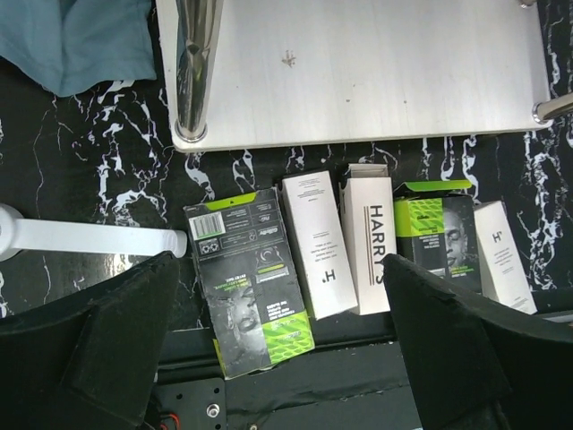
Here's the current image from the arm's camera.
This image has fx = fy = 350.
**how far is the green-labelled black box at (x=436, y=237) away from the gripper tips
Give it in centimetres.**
Close to 33.0 cm.

